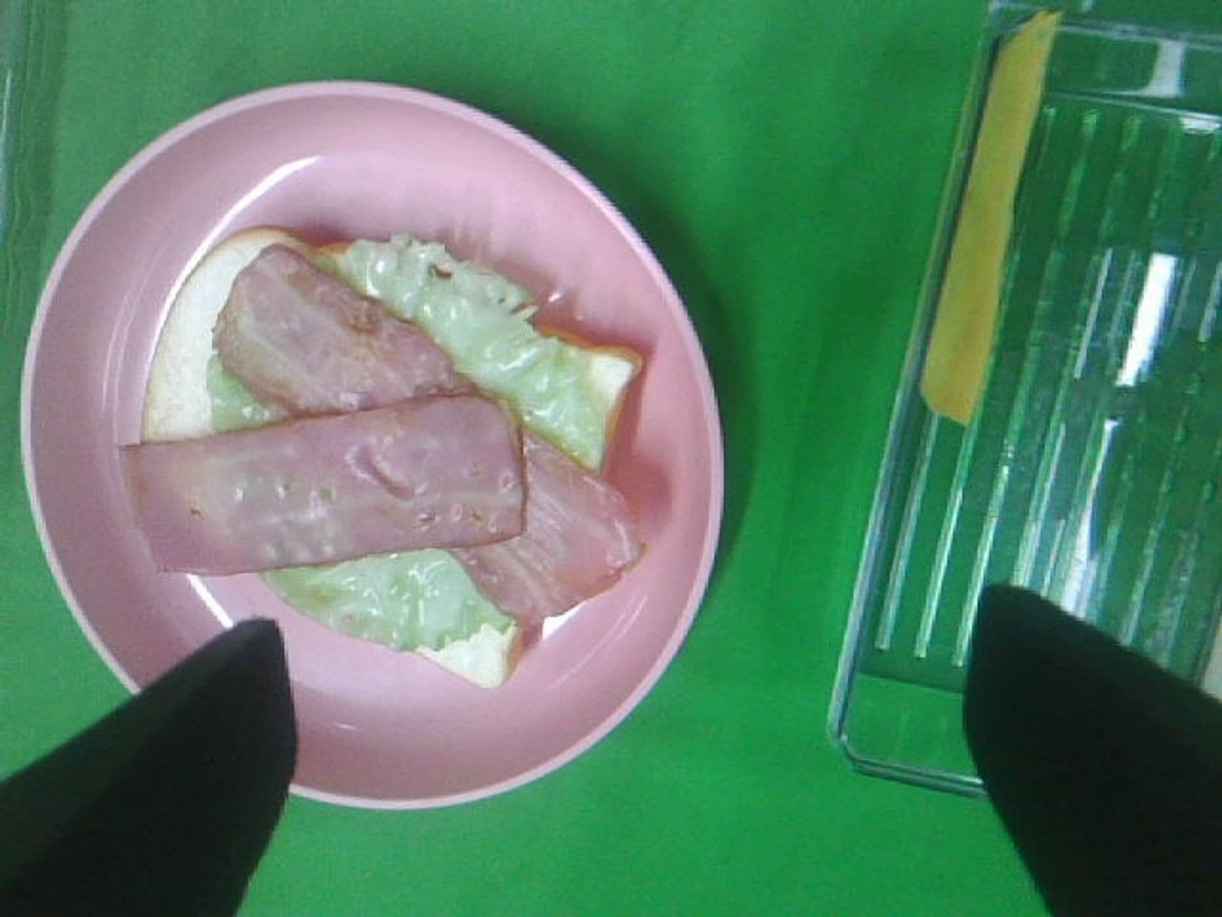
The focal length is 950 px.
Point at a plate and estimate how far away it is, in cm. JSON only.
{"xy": [329, 161], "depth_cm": 28.3}
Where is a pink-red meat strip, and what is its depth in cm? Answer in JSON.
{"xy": [422, 472], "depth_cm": 26.6}
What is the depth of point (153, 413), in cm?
28.5
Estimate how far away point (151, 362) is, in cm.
28.3
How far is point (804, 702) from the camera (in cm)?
29.8
